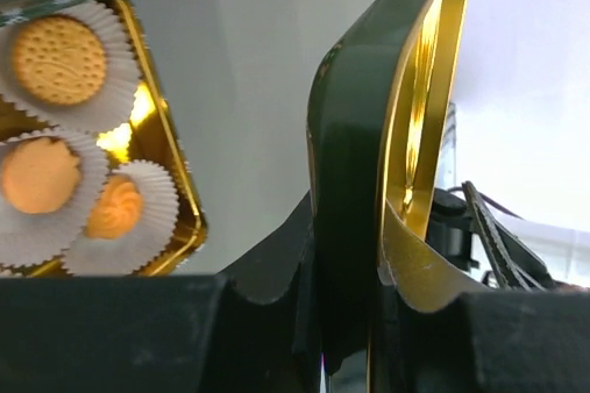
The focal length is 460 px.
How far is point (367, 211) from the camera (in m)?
0.086
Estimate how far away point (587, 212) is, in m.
0.813
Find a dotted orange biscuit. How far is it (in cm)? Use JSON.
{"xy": [118, 211], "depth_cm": 28.9}
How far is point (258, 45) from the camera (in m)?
0.400
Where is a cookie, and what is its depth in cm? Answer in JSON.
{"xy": [58, 57], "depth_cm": 24.8}
